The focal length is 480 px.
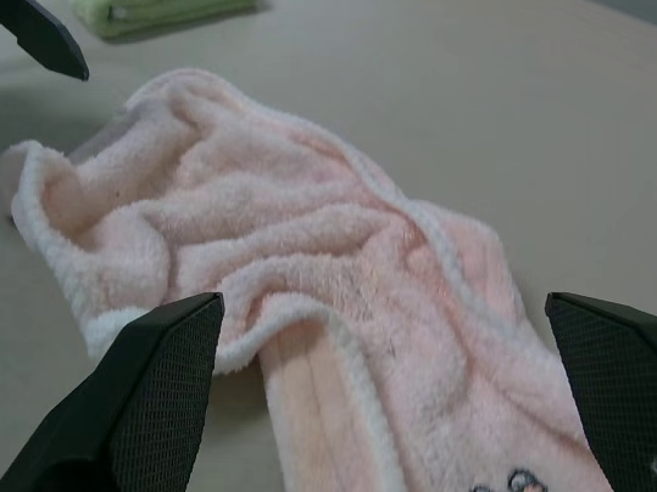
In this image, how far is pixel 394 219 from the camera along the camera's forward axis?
0.27 m

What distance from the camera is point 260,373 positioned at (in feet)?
0.65

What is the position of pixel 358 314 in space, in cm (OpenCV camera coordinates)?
(1.4, 3.2, 22.3)

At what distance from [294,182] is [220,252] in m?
0.07

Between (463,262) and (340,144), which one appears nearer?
(463,262)

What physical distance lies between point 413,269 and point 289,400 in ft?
0.32

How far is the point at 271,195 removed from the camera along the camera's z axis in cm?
27.8

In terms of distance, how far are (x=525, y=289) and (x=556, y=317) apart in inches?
6.07

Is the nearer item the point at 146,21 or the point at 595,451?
the point at 595,451

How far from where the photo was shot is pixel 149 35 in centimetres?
42.9

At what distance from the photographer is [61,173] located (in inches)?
9.50

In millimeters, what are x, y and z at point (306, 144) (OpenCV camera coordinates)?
(-14, -66, 317)

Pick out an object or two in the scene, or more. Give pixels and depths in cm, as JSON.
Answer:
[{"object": "towel", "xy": [318, 283], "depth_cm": 23.3}]

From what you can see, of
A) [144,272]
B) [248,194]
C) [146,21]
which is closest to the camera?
[144,272]

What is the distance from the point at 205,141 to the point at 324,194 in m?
0.09

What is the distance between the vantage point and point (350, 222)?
0.27m

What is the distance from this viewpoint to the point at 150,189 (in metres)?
0.27

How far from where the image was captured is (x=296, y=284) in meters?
0.23
